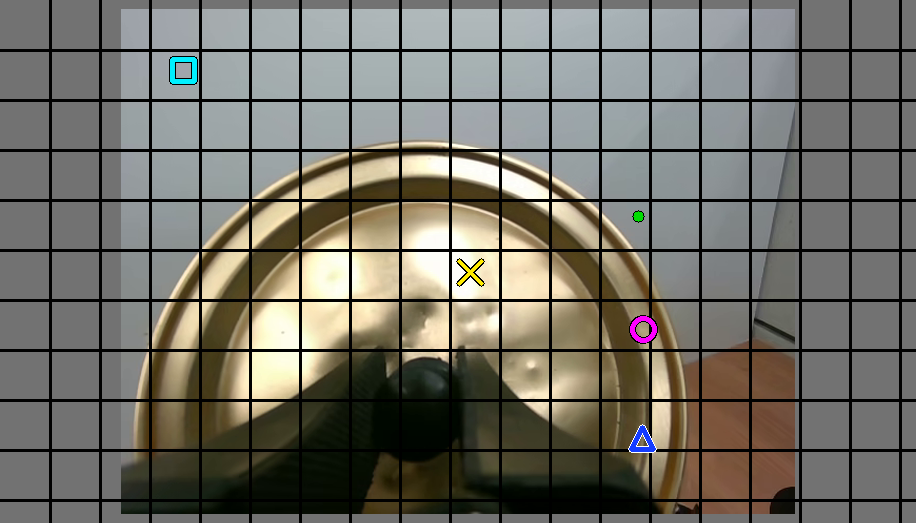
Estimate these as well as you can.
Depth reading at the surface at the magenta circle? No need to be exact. 15 cm
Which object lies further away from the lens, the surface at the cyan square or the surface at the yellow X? the surface at the cyan square
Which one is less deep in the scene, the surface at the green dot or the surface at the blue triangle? the surface at the blue triangle
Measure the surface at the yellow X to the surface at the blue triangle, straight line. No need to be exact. 8 cm
